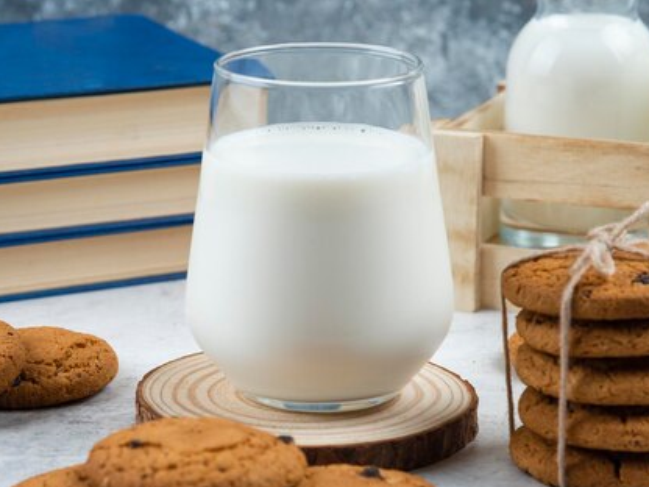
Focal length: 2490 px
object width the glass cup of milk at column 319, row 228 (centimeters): 7.4
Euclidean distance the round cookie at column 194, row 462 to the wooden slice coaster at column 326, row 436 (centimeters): 7.2
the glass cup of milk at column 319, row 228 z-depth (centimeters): 72.4
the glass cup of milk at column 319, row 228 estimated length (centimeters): 10.8
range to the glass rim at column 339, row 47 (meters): 0.762
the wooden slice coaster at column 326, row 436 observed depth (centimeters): 73.3
